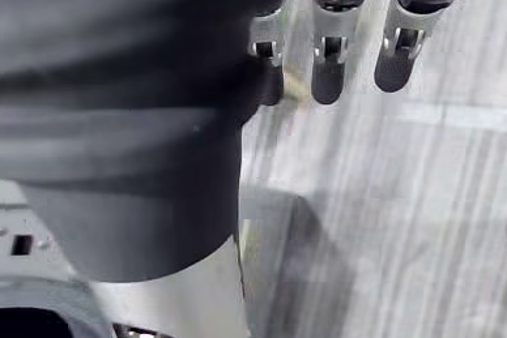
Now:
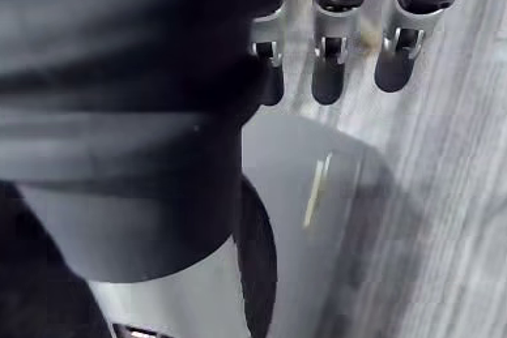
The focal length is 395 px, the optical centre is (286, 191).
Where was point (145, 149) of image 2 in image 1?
on the gripper
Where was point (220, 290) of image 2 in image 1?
on the gripper
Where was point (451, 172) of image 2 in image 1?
[371, 222]
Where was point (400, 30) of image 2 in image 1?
on the gripper
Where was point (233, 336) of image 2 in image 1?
on the gripper
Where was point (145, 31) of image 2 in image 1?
on the gripper
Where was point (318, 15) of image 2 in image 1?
on the gripper
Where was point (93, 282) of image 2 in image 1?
on the gripper
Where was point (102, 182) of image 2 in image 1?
on the gripper
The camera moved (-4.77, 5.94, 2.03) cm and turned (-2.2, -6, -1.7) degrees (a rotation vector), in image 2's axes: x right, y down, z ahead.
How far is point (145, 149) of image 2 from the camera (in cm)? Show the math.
Match in image 1: it moves with the camera, so can't triangulate
Estimated depth ≈ 5.7 cm
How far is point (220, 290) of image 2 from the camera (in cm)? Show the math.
Match in image 1: it moves with the camera, so can't triangulate
Estimated depth ≈ 8.0 cm
